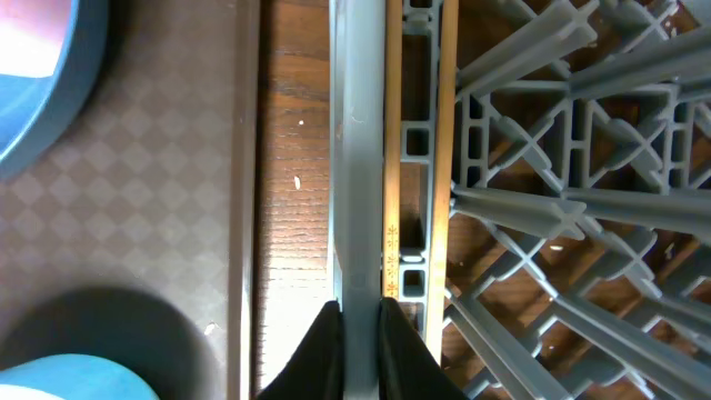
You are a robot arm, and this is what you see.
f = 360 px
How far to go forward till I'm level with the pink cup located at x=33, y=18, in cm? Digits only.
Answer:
10.9
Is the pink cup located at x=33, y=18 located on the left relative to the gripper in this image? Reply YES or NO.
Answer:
YES.
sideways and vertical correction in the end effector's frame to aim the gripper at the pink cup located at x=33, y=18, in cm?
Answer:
left by 14.5, then up by 7.8
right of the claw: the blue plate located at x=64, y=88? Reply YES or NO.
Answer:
NO.
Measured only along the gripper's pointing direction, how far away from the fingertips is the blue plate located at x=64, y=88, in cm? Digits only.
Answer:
6.5
